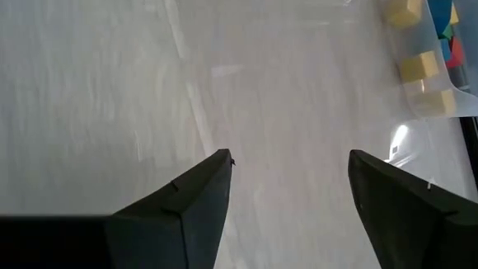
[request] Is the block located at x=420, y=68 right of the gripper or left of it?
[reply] right
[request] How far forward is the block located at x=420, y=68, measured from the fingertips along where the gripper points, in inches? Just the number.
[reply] 9
